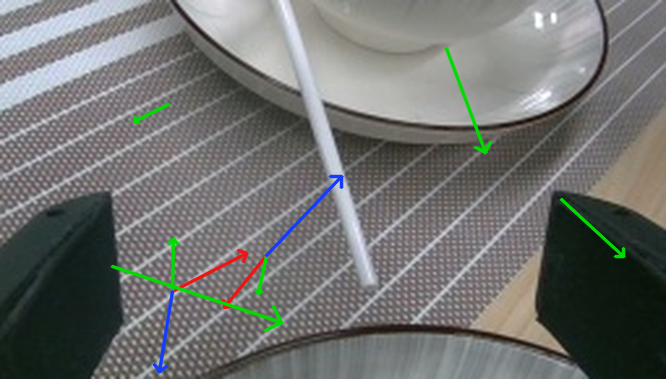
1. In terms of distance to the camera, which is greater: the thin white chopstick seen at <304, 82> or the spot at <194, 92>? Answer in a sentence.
Comparing the spot at <194, 92> and the thin white chopstick seen at <304, 82>, the more distant object is the spot at <194, 92>.
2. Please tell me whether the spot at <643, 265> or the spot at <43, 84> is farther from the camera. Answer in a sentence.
Of the spot at <643, 265> and the spot at <43, 84>, the more distant from the viewpoint is the spot at <43, 84>.
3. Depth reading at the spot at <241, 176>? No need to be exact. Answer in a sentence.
The spot at <241, 176> lies at roughly 19 centimetres from the camera.
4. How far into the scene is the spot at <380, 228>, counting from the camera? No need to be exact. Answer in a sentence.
The spot at <380, 228> lies at roughly 19 centimetres from the camera.
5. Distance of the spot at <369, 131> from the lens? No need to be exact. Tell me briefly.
The scene depth at the spot at <369, 131> is 18 centimetres.
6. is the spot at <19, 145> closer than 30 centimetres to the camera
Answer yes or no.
Yes.
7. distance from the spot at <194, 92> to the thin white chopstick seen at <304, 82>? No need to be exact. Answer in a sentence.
The spot at <194, 92> and the thin white chopstick seen at <304, 82> are 6 centimetres apart.
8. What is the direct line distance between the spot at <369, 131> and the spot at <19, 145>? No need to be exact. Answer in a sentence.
A string stretched from the spot at <369, 131> to the spot at <19, 145> would measure 11 centimetres.
